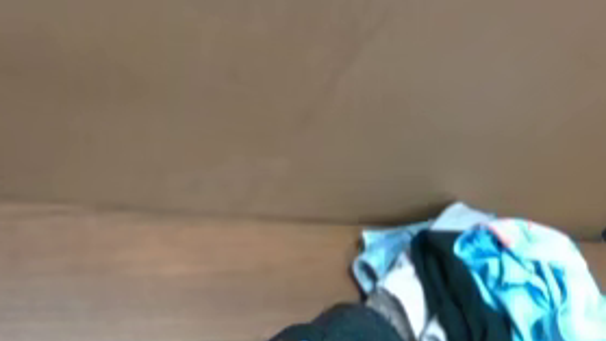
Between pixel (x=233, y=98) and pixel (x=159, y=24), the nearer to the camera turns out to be pixel (x=159, y=24).
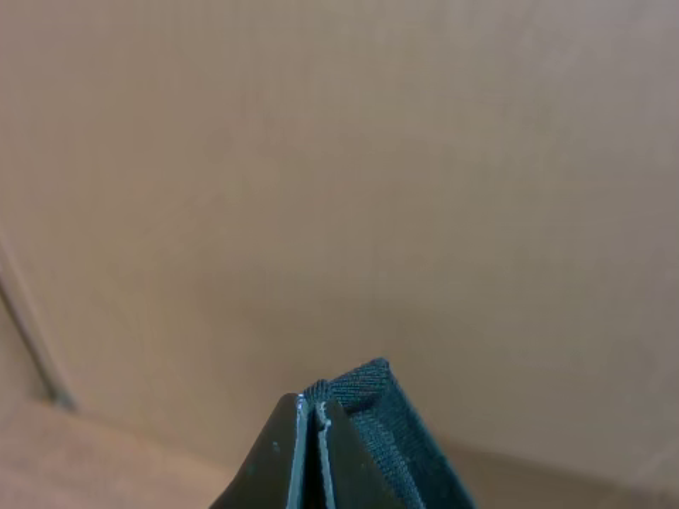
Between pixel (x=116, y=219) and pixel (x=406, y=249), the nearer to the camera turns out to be pixel (x=406, y=249).
